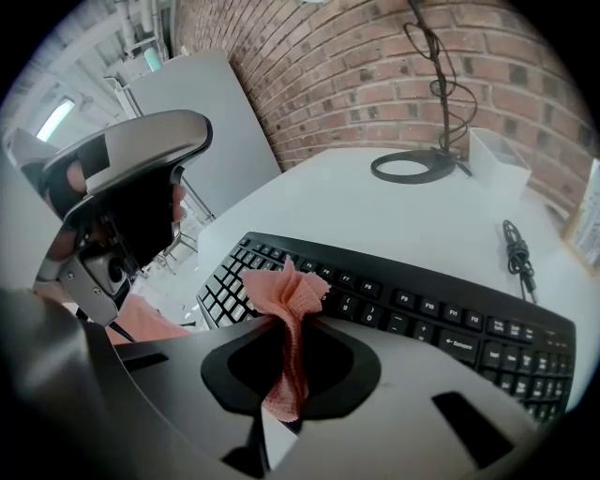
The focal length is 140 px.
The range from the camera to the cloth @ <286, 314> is 0.08 meters.
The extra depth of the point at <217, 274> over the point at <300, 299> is 0.13 meters.
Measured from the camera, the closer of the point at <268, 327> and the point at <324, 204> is the point at <268, 327>.
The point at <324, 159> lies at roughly 0.44 meters from the camera.
